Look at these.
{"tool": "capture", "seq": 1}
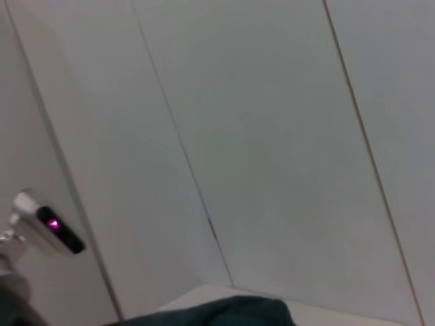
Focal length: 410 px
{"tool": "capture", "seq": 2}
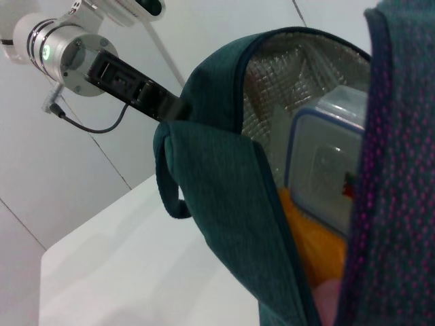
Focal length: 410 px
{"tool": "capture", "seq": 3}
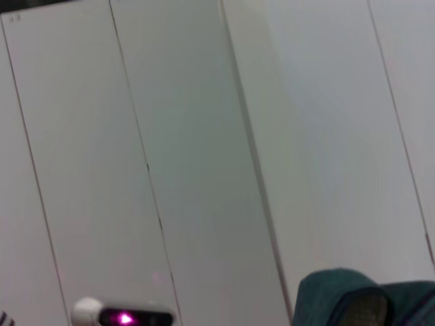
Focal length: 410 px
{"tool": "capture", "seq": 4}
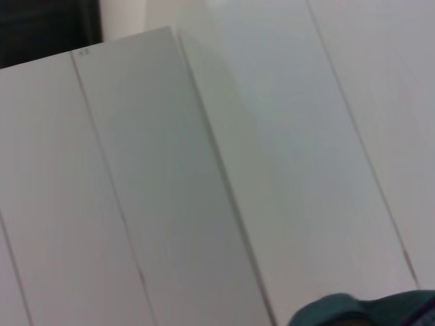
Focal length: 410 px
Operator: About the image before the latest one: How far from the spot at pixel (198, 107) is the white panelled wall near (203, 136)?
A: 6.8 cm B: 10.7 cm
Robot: B
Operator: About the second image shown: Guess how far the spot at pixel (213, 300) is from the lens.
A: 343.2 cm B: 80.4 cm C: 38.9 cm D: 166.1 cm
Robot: C
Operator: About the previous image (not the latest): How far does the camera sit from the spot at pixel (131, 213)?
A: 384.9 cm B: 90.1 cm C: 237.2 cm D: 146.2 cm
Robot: D
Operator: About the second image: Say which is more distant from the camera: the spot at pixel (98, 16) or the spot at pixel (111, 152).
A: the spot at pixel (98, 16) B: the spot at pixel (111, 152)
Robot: B
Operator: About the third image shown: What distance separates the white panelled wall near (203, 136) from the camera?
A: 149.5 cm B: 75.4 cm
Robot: A
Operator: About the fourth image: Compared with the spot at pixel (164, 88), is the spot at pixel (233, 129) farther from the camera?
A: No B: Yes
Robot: A
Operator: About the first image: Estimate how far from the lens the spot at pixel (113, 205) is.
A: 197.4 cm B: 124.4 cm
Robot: B
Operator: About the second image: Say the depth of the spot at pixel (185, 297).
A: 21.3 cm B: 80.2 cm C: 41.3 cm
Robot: C
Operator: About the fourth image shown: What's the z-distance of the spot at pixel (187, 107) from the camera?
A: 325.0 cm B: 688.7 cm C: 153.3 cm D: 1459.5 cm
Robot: C
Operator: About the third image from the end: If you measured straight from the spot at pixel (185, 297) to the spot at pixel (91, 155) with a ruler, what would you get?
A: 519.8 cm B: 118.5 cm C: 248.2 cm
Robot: B
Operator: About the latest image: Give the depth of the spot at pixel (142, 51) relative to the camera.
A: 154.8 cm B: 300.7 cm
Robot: A
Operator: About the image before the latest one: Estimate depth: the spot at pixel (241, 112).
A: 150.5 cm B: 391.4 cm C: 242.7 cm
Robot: A
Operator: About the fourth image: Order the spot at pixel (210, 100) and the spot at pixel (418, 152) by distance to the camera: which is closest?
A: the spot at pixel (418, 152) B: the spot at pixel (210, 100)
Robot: A
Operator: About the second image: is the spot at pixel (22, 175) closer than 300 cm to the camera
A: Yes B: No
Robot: A
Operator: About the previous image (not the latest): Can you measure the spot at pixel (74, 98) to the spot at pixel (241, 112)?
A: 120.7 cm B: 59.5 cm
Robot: B
